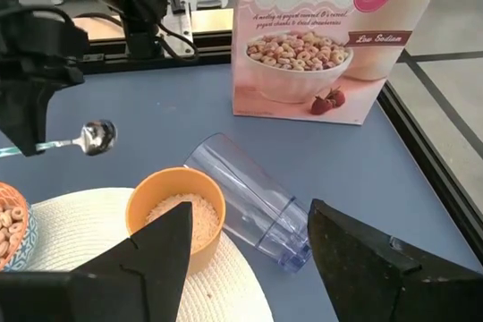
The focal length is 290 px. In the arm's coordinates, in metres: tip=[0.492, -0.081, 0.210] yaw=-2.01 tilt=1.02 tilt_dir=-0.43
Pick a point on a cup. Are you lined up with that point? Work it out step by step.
Cup: pixel (148, 194)
Going straight down, the gripper lands at: (235, 318)
Offset right in the picture ≈ -0.075 m
Offset up in the picture ≈ 0.079 m
Picture right, in the arm's axes = (cos(yaw), sin(yaw)) = (cos(-2.01), sin(-2.01)) = (-0.425, -0.905)
Picture up, in the arm's axes = (-sin(yaw), cos(yaw)) = (0.905, -0.425)
Move = offset right × picture right + offset up × picture up = -0.075 × (-0.425, -0.905) + 0.079 × (0.905, -0.425) = (0.103, 0.034) m
New position = tip + move = (0.492, -0.081) + (0.103, 0.034) = (0.595, -0.047) m
Distance to move = √(0.103² + 0.034²) = 0.108 m
Lined up (within 0.02 m)? 0.108 ≥ 0.02, so no
